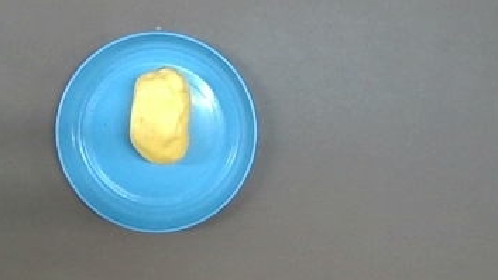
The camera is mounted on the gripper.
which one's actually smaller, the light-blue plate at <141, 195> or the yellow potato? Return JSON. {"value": "yellow potato"}
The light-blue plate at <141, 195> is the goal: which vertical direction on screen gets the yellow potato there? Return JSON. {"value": "down"}
